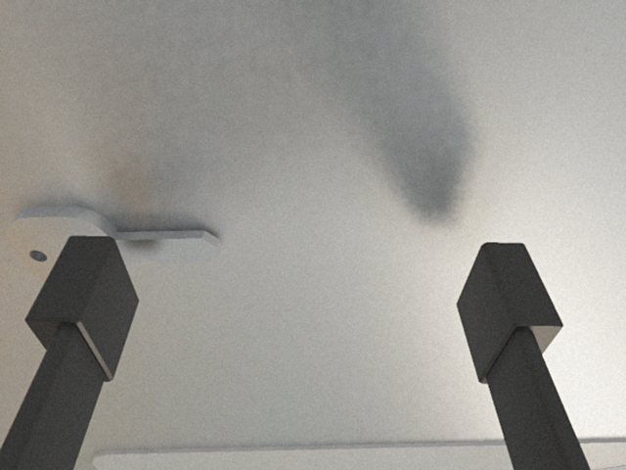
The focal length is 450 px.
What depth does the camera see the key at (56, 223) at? ~10.0 cm.
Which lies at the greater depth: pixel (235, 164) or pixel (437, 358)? Pixel (437, 358).
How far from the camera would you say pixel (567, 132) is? ~8.7 cm.
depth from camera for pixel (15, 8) ~7.2 cm.
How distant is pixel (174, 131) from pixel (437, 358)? ~10.6 cm.
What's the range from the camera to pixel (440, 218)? ~10.3 cm.
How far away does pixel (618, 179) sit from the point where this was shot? ~9.5 cm.
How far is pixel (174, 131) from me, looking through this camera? ~8.8 cm.
